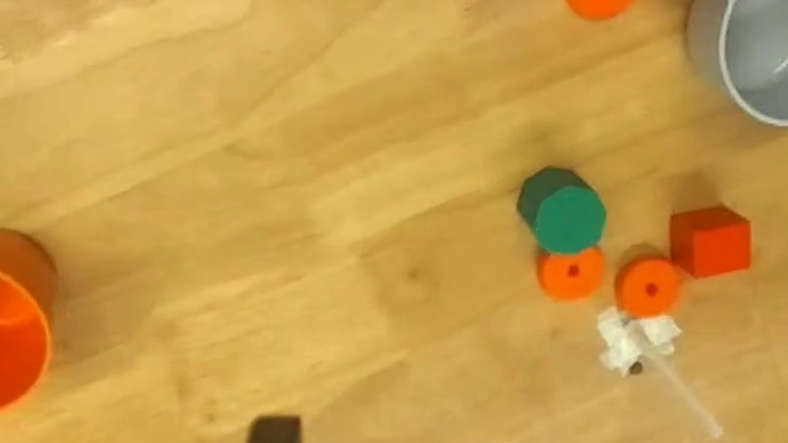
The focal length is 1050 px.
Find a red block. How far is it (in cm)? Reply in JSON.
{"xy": [711, 232], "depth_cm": 55.8}
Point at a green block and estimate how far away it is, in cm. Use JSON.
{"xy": [559, 204], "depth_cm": 53.6}
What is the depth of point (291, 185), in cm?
55.4
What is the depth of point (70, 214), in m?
0.544
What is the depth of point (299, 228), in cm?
56.3
